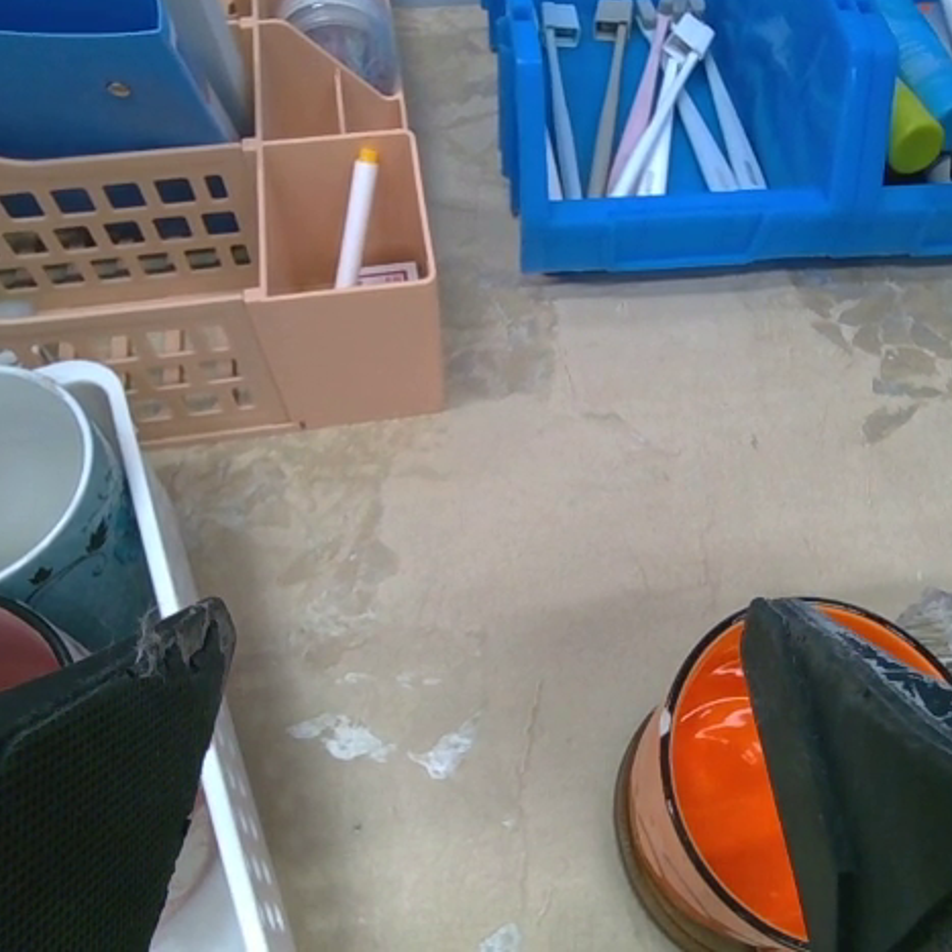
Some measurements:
- my fingertips and the orange cup, less than 20 cm apart?
= Yes.
- Is the gripper more to the left than the blue bin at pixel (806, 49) is?
= Yes.
- Tell me the distance from the viewpoint to the blue bin. (Unit: centimeters) Number only.
= 40.8
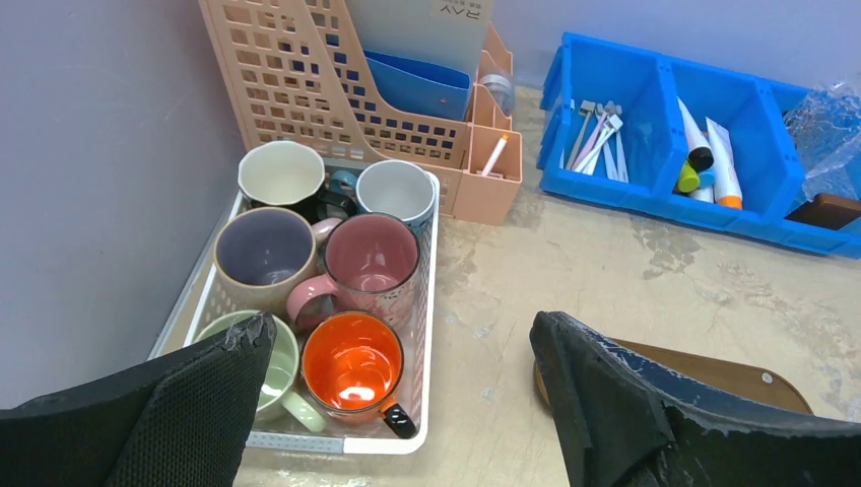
- my fingertips and the pink mug, less than 60 cm apart?
= Yes.
- Is the gripper more to the left than the orange cup is?
= No.
- Tell me the distance from the viewpoint to the orange cup. (Unit: centimeters) Number only.
= 43.1
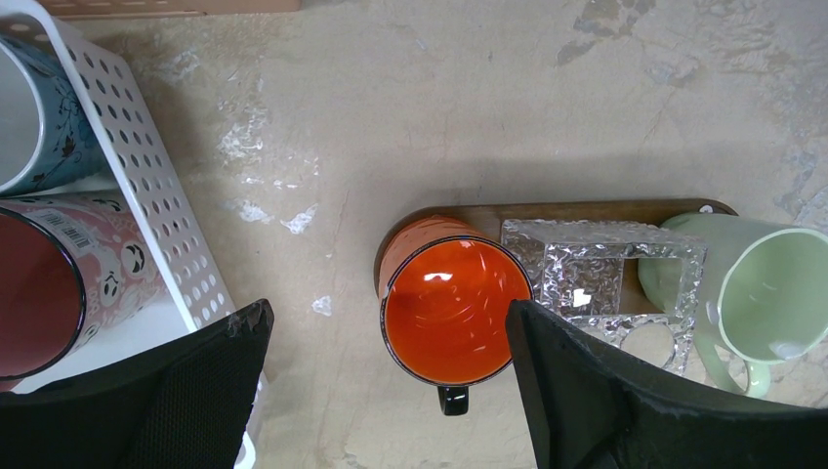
- my fingertips and the dark brown tray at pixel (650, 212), less than 10 cm apart?
= No.
- Is the gripper more to the left than the orange mug is?
= Yes.
- Tell me the distance from the viewpoint to the orange mug. (Unit: centimeters) Number only.
= 30.9
